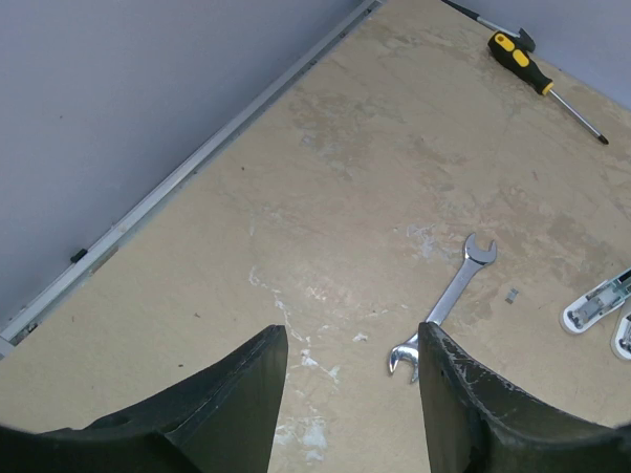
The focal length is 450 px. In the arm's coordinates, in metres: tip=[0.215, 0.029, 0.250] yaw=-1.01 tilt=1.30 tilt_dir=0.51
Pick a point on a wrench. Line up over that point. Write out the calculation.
Wrench: pixel (479, 257)
Spot straight below the gripper: (311, 420)
Gap right in the image ≈ 0.155 m
Gap up in the image ≈ 0.157 m
Image right, in the arm's axes = (cos(yaw), sin(yaw)) = (cos(-1.01), sin(-1.01)) = (0.532, -0.847)
Image up, in the arm's axes = (-sin(yaw), cos(yaw)) = (0.847, 0.532)
Move = gap right × image right + gap up × image up = 0.155 × (0.532, -0.847) + 0.157 × (0.847, 0.532) = (0.215, -0.048) m
New position = tip + move = (0.215, 0.029) + (0.215, -0.048) = (0.430, -0.019) m
Distance to move = √(0.215² + (-0.048)²) = 0.220 m
Already lined up (within 0.02 m)? 0.220 ≥ 0.02, so no
